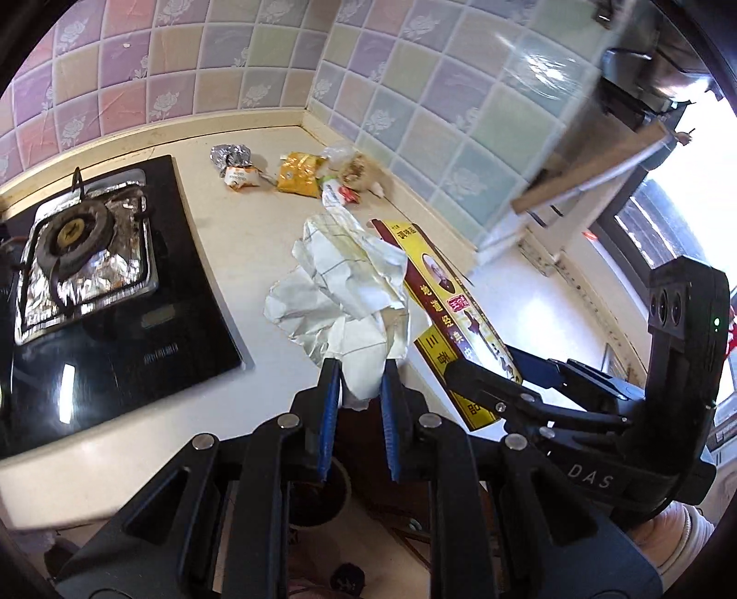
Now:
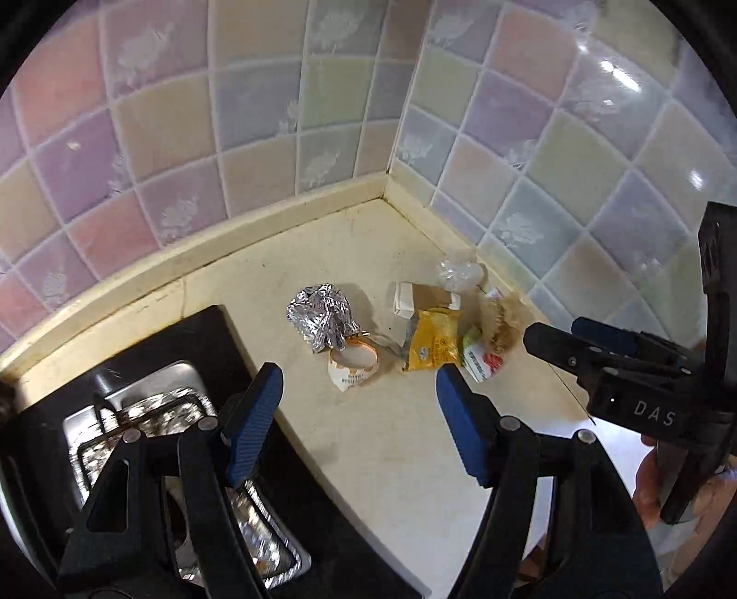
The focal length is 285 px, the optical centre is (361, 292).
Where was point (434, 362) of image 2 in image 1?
[296, 182]
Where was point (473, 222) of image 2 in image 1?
[353, 126]
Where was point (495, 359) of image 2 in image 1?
[349, 191]
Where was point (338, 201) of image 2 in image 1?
[266, 121]
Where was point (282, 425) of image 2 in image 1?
[183, 205]
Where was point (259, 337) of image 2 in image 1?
[189, 167]
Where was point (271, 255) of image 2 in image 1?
[212, 139]
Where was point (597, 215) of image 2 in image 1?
[424, 93]
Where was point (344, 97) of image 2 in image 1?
[282, 53]
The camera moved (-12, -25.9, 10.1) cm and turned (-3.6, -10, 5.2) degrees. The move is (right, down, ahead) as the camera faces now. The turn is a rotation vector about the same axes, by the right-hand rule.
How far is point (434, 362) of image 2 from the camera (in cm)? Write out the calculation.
In image 1: (296, 182)
Lens distortion: too large to triangulate
Depth ≈ 30.2 cm
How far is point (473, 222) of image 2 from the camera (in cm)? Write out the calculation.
In image 1: (353, 126)
Lens distortion: too large to triangulate
Depth ≈ 35.4 cm
